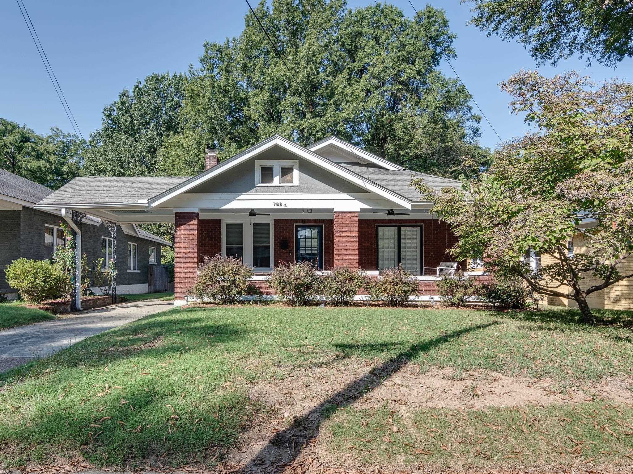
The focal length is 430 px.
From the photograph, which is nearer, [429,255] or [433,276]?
[433,276]

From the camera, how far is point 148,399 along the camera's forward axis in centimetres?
460

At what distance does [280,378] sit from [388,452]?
1674 millimetres

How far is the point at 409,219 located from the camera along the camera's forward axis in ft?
50.9

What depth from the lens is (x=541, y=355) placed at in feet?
20.0

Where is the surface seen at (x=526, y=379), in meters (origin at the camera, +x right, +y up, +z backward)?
(2.59, -1.76, -5.28)

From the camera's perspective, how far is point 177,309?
1142 cm

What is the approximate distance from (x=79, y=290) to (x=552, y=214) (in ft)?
42.2

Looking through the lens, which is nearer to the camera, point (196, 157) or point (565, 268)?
point (565, 268)

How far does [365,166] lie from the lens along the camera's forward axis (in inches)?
731

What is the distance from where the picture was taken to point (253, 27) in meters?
32.0

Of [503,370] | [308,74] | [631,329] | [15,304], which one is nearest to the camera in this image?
[503,370]

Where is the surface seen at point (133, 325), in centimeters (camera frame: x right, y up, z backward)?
(-372, -180, -871)

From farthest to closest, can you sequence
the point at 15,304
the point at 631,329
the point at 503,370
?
the point at 15,304, the point at 631,329, the point at 503,370

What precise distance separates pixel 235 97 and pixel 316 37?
720 centimetres

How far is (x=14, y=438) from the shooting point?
401 centimetres

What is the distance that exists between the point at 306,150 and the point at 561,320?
804 cm

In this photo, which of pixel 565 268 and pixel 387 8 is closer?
pixel 565 268

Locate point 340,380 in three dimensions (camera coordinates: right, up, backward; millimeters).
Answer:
(289, -1735, -5160)

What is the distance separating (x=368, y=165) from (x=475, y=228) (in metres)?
11.0

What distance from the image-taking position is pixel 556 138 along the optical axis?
764cm

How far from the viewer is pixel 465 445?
398 centimetres

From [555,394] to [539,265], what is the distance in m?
11.4
